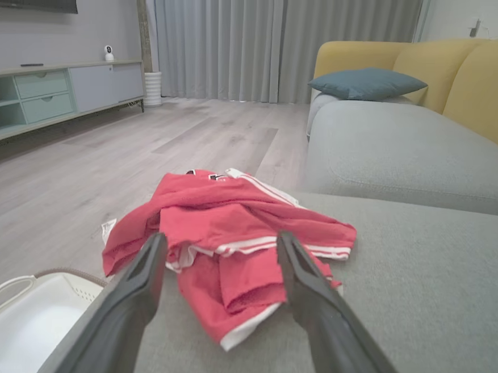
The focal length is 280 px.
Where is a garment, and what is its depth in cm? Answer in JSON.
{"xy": [221, 214], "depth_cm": 27.6}
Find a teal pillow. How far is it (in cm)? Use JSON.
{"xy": [369, 84], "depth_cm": 150.5}
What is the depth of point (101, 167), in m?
1.61
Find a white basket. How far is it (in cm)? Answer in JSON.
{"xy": [13, 332], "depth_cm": 56.5}
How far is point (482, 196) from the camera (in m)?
0.56
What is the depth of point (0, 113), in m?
1.76
